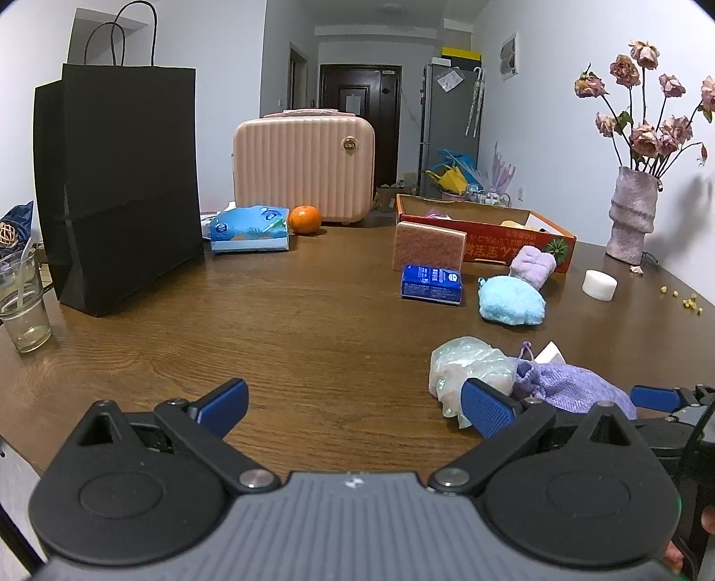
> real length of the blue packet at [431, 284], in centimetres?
7.5 cm.
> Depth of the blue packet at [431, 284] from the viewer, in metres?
0.393 m.
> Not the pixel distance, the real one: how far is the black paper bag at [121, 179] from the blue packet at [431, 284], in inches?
16.5 in.
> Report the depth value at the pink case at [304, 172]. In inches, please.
25.8 in.
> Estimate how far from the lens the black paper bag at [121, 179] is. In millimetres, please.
332 mm.
